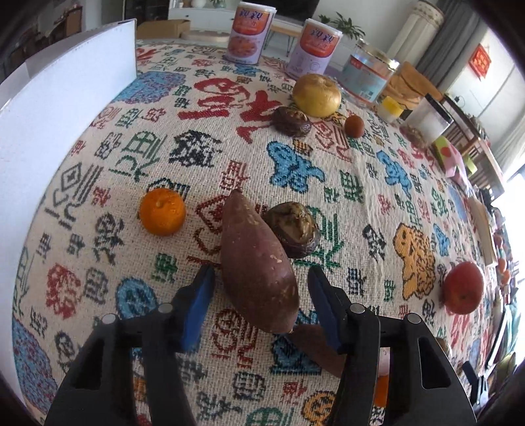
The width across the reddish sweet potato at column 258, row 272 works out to 4 cm.
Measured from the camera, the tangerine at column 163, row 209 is 11 cm away.
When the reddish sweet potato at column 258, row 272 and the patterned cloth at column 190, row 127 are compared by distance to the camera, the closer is the reddish sweet potato.
